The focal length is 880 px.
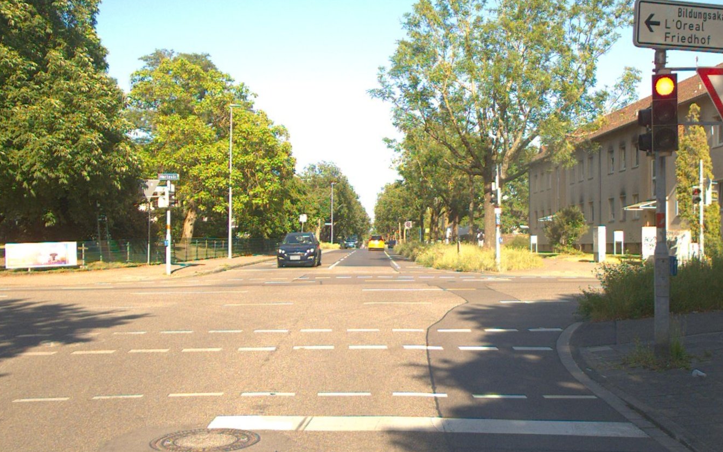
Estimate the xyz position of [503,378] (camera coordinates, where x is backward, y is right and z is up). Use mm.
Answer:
(-9024, 1469, -1507)

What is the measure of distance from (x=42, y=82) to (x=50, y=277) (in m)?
7.00

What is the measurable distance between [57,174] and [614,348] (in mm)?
23040

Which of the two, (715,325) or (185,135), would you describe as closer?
(715,325)

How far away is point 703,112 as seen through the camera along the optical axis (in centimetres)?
3972

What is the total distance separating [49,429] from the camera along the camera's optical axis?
699 cm

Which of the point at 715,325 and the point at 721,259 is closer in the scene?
the point at 715,325

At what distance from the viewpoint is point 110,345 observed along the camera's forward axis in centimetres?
1193

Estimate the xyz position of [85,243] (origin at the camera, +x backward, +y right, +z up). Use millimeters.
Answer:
(-39145, -12128, -756)

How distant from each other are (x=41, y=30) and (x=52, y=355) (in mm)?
27063

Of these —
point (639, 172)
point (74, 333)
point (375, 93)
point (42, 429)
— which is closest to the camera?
point (42, 429)

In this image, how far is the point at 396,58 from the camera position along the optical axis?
3852 centimetres

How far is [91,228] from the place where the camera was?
120ft

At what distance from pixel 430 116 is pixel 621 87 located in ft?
27.3

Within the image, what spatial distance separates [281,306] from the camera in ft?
58.2

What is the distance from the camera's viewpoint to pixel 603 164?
5386cm

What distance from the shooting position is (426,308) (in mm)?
16756

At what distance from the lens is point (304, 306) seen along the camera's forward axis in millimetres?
17635

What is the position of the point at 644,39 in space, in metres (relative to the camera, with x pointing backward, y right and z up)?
(-9.49, 3.11, 1.95)

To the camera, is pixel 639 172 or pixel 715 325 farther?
pixel 639 172

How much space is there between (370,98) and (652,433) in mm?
33183

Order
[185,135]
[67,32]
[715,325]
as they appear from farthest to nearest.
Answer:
1. [185,135]
2. [67,32]
3. [715,325]

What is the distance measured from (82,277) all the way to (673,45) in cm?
2554
